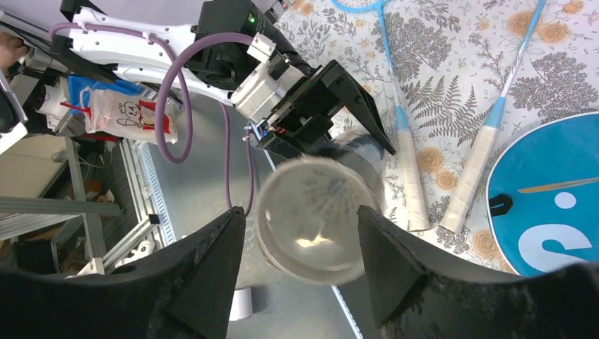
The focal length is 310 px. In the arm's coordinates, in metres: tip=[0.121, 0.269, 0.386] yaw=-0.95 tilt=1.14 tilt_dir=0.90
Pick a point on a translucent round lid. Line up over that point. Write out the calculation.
Translucent round lid: at (315, 192)
Going straight down, the gripper lands at: (304, 210)
Gap right in the picture ~ 0.006 m
Gap up in the picture ~ 0.009 m
Picture right, in the arm's axes = (cos(yaw), sin(yaw)) = (cos(-0.95), sin(-0.95)) = (0.582, -0.813)
Picture up, in the arm's axes = (-sin(yaw), cos(yaw)) = (0.813, 0.582)
Move = gap right * picture right + gap up * picture up = 0.006 * (0.582, -0.813) + 0.009 * (0.813, 0.582) = (0.011, 0.000) m
Goal = tip + move = (0.121, 0.269) + (0.011, 0.000) = (0.132, 0.269) m
Distance to move = sqrt(0.011**2 + 0.000**2) = 0.011 m
Lined up to begin with (within 0.02 m)? 0.011 < 0.02, so yes
